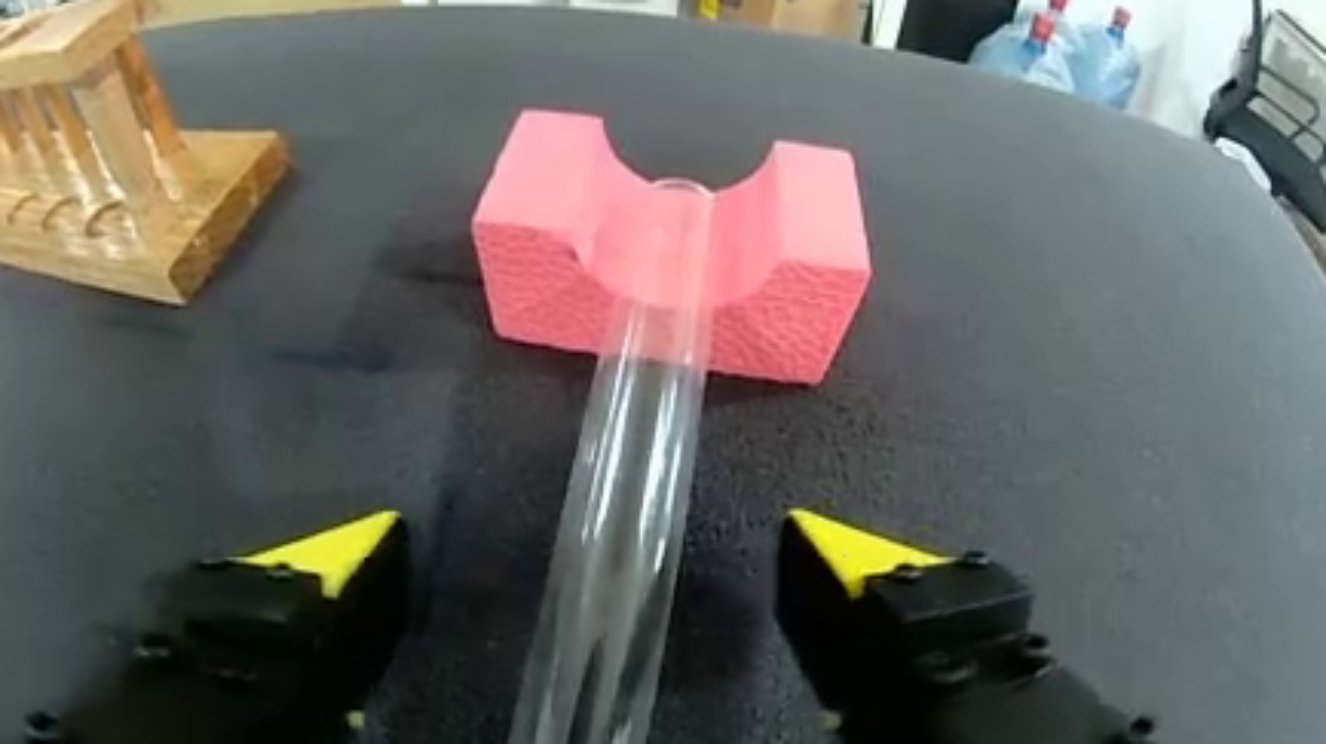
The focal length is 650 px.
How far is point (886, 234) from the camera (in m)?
0.189
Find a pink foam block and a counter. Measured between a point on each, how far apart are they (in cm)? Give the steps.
Pink foam block: at (552, 267), depth: about 13.4 cm
Counter: at (1058, 378), depth: about 15.2 cm
Difference in the image plane: about 14.2 cm
Depth difference = 15.2 - 13.4 = 1.8 cm
Distance = sqrt(difference in the image plane^2 + depth difference^2) = sqrt(14.2^2 + 1.8^2) = 14.3 cm
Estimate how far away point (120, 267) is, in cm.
15.2
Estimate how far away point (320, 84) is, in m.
0.242
